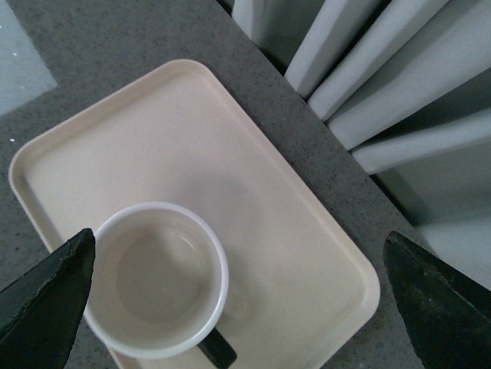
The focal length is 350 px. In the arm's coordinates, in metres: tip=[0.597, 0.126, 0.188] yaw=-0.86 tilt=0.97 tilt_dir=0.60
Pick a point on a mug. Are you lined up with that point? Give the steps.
Mug: pixel (159, 289)
Spot straight below the gripper: (175, 295)
Offset right in the picture ≈ -0.013 m
Offset up in the picture ≈ 0.005 m
Picture right, in the arm's axes = (cos(yaw), sin(yaw)) = (cos(-0.86), sin(-0.86)) = (0.652, -0.758)
Picture up, in the arm's axes = (-sin(yaw), cos(yaw)) = (0.758, 0.652)
Move = offset right × picture right + offset up × picture up = -0.013 × (0.652, -0.758) + 0.005 × (0.758, 0.652) = (-0.005, 0.013) m
Goal = tip + move = (0.597, 0.126) + (-0.005, 0.013) = (0.592, 0.139) m
Distance to move = √((-0.005)² + 0.013²) = 0.014 m
Lined up (within 0.02 m)? 0.014 < 0.02, so yes
